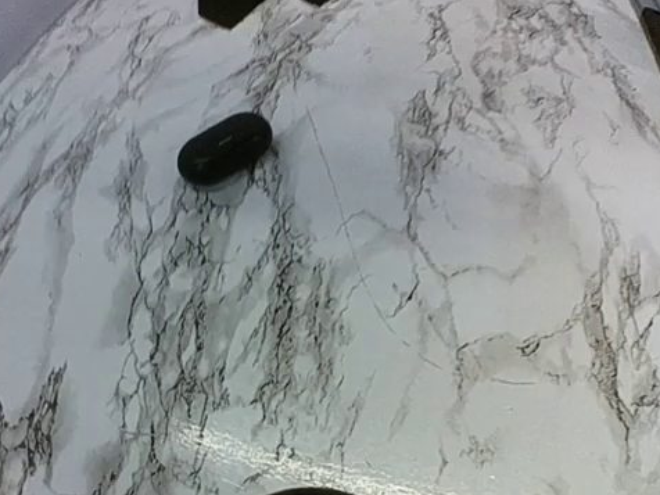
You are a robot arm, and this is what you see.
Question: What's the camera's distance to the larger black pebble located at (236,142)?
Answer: 28.2cm

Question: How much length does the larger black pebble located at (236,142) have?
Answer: 6.6cm

